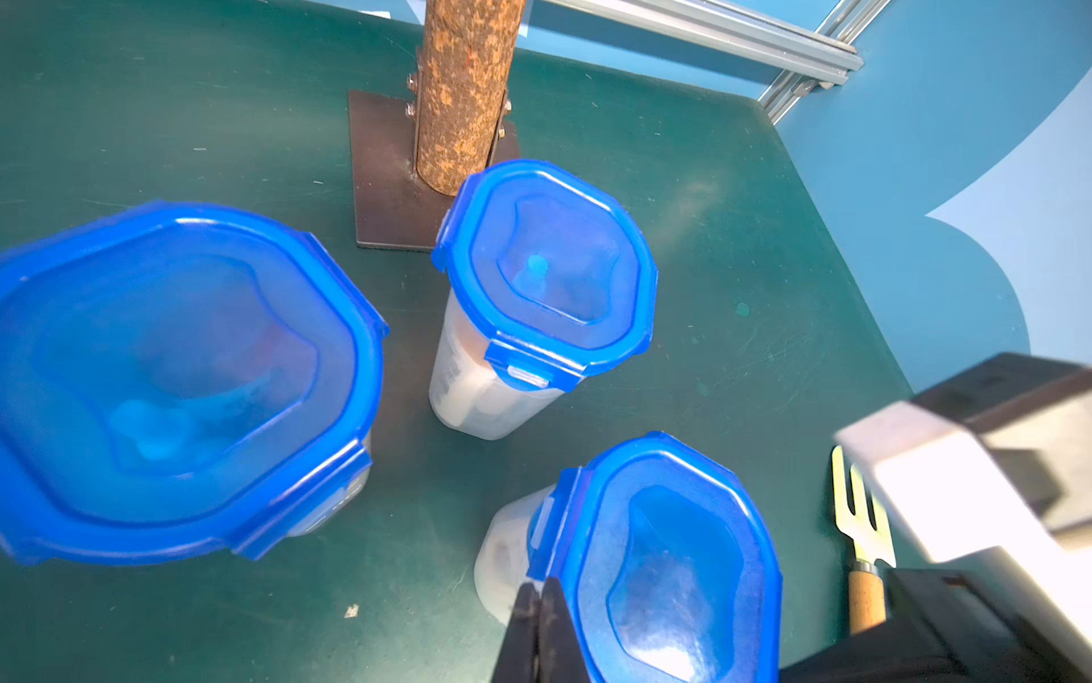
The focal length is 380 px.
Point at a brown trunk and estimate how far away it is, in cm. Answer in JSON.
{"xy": [472, 29], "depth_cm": 20.4}
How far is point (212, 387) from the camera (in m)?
0.096
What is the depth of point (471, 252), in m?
0.131
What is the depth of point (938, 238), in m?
0.443
